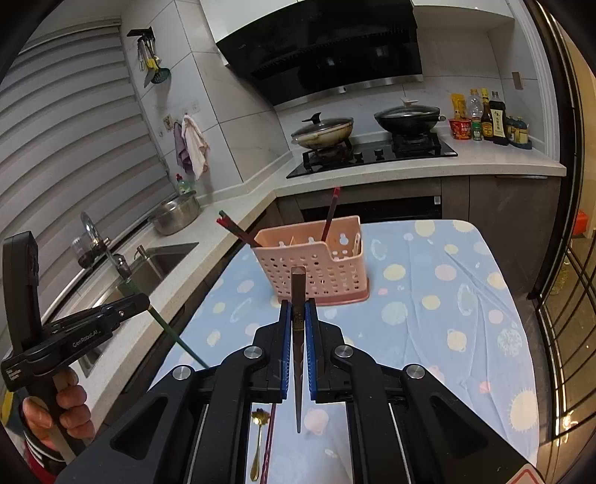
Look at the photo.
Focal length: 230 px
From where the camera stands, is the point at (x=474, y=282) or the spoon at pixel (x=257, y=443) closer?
The spoon at pixel (x=257, y=443)
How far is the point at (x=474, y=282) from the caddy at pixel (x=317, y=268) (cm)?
About 29.9 centimetres
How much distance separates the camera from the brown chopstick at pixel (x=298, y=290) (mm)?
About 106 millimetres
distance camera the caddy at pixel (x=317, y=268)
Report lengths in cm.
About 37.4 centimetres
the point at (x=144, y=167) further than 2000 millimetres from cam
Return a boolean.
False
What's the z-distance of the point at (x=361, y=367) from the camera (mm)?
About 69 millimetres
